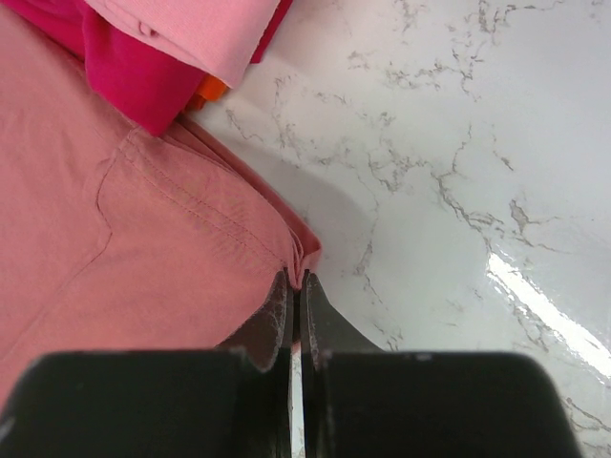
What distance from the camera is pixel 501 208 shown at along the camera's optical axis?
15.2cm

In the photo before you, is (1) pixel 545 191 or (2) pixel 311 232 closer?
(1) pixel 545 191

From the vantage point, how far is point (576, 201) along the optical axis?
143 millimetres

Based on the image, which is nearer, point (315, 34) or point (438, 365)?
point (438, 365)

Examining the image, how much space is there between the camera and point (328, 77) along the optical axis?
0.590 ft

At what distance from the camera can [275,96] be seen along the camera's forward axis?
19.0cm

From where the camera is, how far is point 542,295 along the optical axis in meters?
0.15

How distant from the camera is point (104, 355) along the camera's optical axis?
34mm

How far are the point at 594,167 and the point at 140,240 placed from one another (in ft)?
0.71

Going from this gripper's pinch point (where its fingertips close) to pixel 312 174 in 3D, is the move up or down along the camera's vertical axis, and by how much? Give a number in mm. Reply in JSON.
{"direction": "up", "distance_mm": 48}

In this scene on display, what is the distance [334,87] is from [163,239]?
0.399 ft

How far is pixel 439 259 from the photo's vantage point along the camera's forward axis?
0.526 ft

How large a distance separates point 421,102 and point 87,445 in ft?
0.55

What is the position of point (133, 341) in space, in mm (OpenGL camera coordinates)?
(-98, -64, -214)

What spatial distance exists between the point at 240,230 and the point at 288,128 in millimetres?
57

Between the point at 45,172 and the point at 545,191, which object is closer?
the point at 545,191

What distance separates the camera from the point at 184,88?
16.8 centimetres

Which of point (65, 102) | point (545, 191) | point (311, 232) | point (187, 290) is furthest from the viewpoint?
point (65, 102)

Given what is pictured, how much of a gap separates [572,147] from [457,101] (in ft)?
0.16

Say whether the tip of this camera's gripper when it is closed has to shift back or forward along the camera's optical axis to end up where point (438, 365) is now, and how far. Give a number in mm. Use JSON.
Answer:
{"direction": "back", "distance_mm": 116}

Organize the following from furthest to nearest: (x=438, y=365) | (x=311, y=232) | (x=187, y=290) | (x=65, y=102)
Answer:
(x=65, y=102)
(x=187, y=290)
(x=311, y=232)
(x=438, y=365)

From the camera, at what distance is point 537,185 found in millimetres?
148

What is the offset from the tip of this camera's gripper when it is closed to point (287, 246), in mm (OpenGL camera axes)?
(-5, 13, -23)

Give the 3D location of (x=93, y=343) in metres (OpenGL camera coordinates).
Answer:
(-0.128, -0.069, -0.225)

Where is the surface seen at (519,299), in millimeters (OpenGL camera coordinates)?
(87, -28, -149)

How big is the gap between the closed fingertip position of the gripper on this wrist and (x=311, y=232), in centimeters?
3.7
